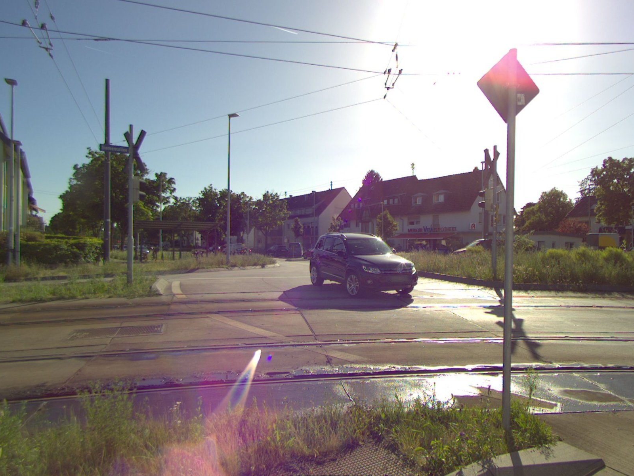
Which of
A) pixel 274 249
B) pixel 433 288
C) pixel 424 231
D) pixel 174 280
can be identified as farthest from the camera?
pixel 274 249

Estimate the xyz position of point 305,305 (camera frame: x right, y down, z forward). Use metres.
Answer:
(-0.25, 1.44, 8.69)

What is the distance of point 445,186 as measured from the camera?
167 ft

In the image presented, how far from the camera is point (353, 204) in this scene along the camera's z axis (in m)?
65.0

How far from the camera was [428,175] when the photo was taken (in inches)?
2214

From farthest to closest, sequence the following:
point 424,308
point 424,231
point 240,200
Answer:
point 240,200 > point 424,231 > point 424,308

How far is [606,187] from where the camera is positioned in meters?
41.9

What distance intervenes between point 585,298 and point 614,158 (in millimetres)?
41721

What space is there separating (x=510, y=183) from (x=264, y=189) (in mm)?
64855

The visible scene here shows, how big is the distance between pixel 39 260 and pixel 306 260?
15145mm

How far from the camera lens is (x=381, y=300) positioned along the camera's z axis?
941 cm

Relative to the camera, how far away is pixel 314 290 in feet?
36.3

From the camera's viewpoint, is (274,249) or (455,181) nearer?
(455,181)

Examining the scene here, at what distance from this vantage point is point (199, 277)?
1426 centimetres

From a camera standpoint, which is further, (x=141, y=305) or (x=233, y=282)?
(x=233, y=282)

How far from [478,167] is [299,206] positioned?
3707cm

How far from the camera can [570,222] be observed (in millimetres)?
62488

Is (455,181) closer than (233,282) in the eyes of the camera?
No

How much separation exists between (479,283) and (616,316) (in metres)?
5.00

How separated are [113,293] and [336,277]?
586cm

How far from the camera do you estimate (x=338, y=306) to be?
342 inches

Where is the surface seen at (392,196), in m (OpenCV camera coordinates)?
(11.20, -5.94, 57.81)

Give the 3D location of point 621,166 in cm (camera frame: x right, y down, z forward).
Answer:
(3299, -750, 4119)
